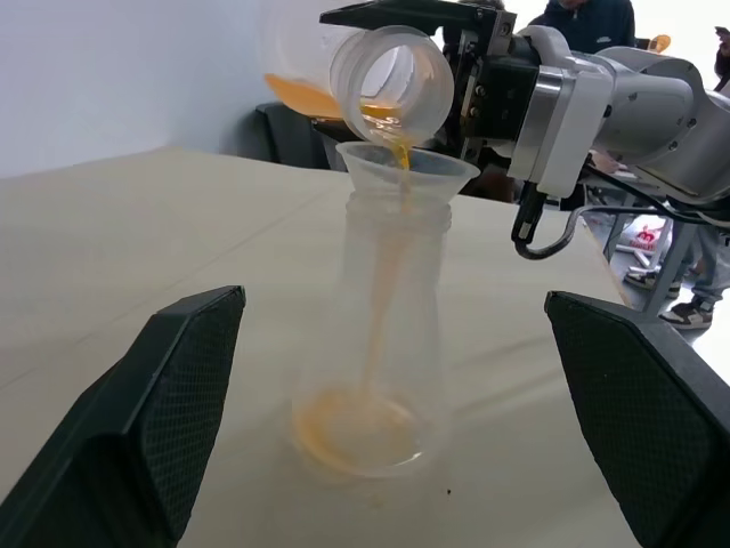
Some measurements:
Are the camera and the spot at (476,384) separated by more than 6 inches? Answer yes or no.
yes
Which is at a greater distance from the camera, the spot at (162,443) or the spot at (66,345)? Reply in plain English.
That would be the spot at (66,345).
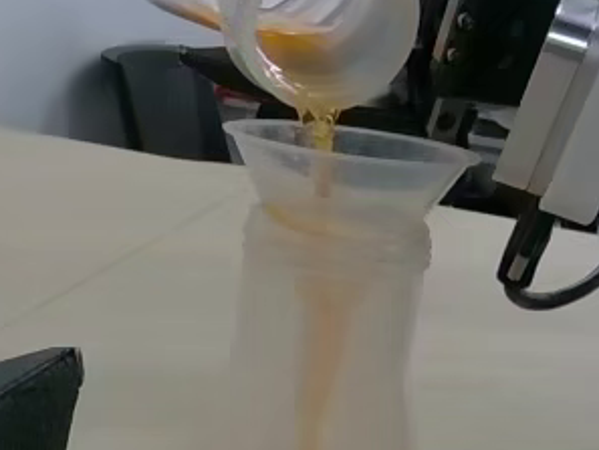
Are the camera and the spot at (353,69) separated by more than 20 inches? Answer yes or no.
no
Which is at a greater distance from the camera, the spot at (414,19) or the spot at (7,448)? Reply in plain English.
That would be the spot at (414,19).
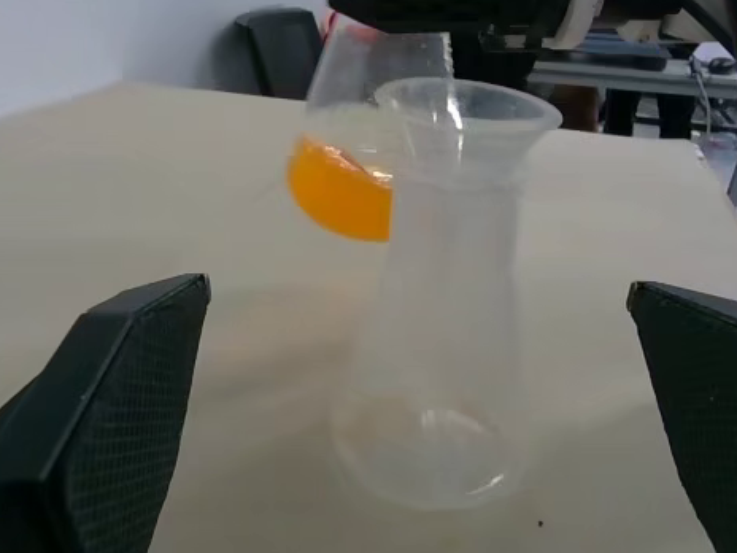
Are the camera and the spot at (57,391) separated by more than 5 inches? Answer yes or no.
no
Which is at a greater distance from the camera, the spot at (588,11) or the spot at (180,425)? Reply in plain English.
That would be the spot at (588,11).
